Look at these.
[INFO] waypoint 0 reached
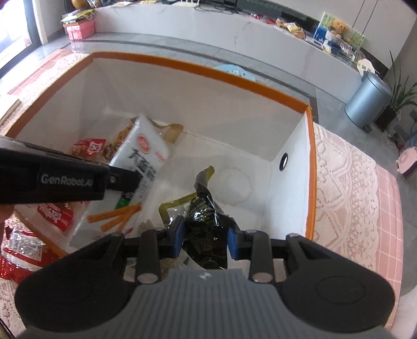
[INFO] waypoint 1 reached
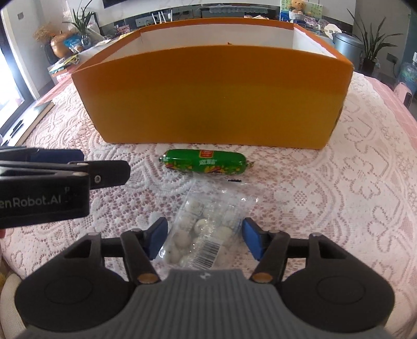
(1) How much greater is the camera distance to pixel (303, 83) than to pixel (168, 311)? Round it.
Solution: 10 cm
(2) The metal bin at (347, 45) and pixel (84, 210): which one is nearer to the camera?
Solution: pixel (84, 210)
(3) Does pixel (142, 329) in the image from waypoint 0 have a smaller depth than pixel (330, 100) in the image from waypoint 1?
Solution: yes
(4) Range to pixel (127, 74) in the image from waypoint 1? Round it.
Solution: 16 cm
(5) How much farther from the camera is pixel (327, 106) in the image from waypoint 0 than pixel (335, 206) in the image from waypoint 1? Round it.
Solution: 95 cm
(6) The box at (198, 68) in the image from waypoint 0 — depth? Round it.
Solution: 19 cm
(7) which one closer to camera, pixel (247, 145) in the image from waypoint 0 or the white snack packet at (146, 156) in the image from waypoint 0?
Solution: the white snack packet at (146, 156) in the image from waypoint 0
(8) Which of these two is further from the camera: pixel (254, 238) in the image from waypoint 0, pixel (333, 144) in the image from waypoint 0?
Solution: pixel (333, 144) in the image from waypoint 0
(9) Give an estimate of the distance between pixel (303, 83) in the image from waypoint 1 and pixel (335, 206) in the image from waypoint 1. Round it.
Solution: 12 cm
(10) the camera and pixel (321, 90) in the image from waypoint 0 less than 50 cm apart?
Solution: no
